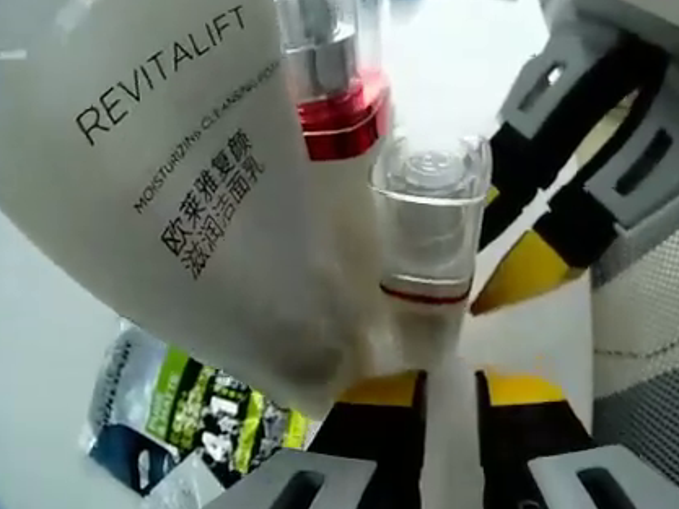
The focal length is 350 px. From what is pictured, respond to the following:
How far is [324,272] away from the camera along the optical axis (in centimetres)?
8.1

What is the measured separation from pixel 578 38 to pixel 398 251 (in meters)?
0.102

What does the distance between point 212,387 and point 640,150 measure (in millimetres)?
217

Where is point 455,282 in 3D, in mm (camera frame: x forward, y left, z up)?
(81, -28, -7)

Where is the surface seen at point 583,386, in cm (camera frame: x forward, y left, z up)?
(13.3, -11.7, -7.1)

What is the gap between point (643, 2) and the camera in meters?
0.045

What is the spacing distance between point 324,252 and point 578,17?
0.121 meters

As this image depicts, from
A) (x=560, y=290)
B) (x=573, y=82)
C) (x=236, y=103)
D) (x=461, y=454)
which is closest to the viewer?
(x=236, y=103)

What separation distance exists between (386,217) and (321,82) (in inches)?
1.41

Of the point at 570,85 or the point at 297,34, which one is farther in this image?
the point at 570,85

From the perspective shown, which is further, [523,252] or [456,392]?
[456,392]

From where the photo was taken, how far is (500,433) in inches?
2.58

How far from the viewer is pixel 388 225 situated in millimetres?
82

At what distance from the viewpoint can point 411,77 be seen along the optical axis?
13.83 inches

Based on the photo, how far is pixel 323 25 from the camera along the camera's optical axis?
6.3 centimetres

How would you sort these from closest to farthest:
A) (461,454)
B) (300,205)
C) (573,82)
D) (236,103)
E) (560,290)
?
(236,103) → (300,205) → (573,82) → (461,454) → (560,290)

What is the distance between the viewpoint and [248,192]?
52mm

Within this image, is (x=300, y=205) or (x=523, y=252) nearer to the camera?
(x=300, y=205)

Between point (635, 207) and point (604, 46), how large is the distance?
0.195ft

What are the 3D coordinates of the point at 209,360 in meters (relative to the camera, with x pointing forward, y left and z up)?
(0.055, 0.024, -0.018)

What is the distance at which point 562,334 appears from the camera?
15.3cm

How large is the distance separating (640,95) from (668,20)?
36 millimetres

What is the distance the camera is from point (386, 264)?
0.089 metres
